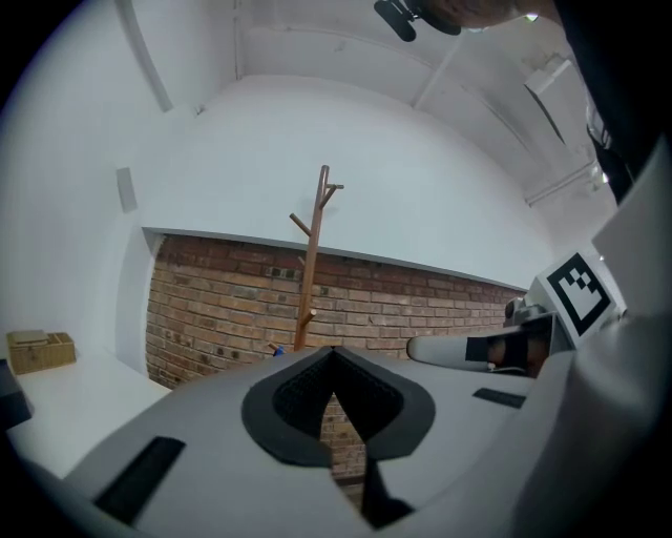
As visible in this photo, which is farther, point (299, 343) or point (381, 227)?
point (381, 227)

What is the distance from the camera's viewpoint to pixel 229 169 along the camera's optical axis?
61.5cm

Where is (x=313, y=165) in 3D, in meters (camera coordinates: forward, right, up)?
(0.702, -0.102, 0.514)

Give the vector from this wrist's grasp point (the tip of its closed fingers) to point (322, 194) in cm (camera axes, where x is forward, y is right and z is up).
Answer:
(42.5, -4.8, 31.8)

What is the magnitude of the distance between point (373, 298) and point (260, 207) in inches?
26.51

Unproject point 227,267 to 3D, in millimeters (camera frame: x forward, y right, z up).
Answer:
(677, -510, 7)

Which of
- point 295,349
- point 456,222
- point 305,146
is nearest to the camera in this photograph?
point 295,349

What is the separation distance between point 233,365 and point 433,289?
1.134 metres

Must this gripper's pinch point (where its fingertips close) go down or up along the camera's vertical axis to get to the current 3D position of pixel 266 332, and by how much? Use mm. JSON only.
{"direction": "down", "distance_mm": 233}

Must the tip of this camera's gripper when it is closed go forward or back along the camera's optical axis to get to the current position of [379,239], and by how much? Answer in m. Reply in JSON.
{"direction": "forward", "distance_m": 0.572}

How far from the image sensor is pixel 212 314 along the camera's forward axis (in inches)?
24.42

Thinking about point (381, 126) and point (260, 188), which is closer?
point (260, 188)

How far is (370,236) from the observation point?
2.216ft

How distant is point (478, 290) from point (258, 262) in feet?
4.797

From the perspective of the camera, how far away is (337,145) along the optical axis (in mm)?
761

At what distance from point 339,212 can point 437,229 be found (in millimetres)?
552

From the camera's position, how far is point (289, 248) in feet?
2.460

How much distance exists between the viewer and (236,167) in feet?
2.050

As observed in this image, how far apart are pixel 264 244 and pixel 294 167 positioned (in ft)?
1.324

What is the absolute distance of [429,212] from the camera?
78.2 centimetres

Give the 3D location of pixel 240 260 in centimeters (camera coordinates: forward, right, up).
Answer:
(69.6, -44.5, 4.3)

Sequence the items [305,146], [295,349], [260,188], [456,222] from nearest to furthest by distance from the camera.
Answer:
1. [295,349]
2. [260,188]
3. [305,146]
4. [456,222]

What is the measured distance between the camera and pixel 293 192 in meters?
0.652

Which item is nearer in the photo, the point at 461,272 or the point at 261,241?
the point at 261,241

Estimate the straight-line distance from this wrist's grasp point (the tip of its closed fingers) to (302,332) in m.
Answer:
0.377

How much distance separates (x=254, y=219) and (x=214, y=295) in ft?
1.343

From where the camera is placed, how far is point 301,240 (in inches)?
24.34
